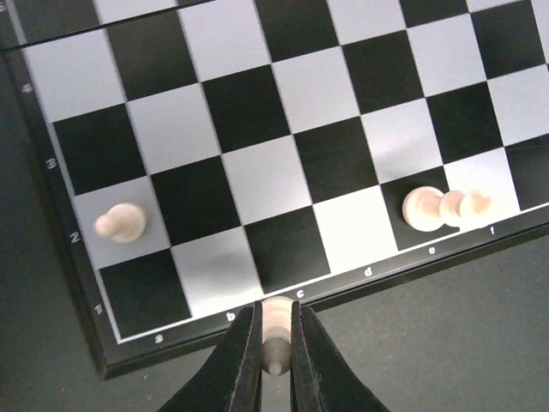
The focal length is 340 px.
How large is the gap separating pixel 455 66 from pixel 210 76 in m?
0.11

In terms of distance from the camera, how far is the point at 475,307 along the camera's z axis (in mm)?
172

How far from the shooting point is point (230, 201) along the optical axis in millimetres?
143

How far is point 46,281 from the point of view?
152mm

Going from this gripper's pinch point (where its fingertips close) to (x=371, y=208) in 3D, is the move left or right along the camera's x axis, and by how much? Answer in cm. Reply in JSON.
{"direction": "right", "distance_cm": 4.2}

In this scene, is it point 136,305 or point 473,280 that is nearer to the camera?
point 136,305

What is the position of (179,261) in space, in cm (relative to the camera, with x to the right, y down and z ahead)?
(-4.0, 2.2, 14.2)

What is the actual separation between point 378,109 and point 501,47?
0.07m

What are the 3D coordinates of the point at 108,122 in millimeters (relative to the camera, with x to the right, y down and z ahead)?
(-69, -35, 138)

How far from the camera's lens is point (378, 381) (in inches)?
6.62

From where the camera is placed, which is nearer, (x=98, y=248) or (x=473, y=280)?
(x=98, y=248)

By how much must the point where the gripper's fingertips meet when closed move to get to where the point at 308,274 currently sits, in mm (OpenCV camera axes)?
(14, -4, 51)

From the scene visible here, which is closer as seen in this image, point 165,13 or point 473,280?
point 165,13

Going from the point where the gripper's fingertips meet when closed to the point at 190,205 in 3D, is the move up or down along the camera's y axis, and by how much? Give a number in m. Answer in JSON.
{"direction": "up", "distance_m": 0.034}

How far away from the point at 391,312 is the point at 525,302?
7.3 cm

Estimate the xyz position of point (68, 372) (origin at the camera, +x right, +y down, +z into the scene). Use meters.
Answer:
(-0.096, 0.076, 0.154)

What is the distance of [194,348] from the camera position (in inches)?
5.67

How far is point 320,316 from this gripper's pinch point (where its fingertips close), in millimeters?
75

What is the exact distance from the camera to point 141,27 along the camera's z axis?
13.8 centimetres

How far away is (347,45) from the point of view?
0.15 metres

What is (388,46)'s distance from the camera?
5.82 inches

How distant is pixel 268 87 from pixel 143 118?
0.05 m

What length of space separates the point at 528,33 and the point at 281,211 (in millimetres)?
142

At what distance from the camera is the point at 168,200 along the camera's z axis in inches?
5.54

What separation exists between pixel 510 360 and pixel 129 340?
190 millimetres
